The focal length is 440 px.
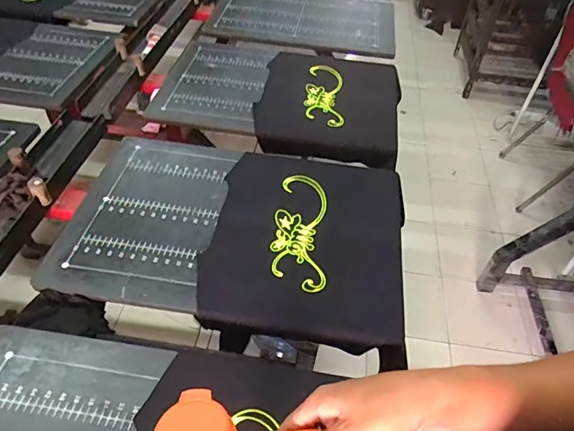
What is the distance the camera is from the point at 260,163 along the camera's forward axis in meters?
0.950

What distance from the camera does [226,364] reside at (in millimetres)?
620

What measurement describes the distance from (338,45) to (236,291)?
102.5 centimetres

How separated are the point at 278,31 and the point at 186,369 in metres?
1.181

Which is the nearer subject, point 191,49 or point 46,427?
point 46,427

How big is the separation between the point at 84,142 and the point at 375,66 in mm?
821

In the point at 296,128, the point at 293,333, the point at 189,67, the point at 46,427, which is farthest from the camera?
the point at 189,67

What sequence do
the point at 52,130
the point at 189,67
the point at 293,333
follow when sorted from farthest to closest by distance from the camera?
the point at 189,67
the point at 52,130
the point at 293,333

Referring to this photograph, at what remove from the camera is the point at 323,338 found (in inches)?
27.45

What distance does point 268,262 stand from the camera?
772 millimetres

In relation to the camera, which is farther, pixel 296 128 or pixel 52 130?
pixel 296 128

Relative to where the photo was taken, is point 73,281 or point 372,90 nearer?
point 73,281

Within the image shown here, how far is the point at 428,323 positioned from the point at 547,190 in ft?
2.865

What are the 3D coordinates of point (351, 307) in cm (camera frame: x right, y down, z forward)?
(10.5, 15.1, 70.9)

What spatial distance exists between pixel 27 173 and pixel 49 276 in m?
0.242

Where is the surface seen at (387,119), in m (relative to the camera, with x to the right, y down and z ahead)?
(0.254, -0.242, 1.105)

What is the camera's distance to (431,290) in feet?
6.434

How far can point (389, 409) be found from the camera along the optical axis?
329 millimetres

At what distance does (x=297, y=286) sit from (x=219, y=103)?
59.5 cm

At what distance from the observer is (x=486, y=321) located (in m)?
1.996

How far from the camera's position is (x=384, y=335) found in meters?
0.681

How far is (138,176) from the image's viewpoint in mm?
904

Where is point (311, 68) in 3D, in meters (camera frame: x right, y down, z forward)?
(0.071, -0.425, 1.281)
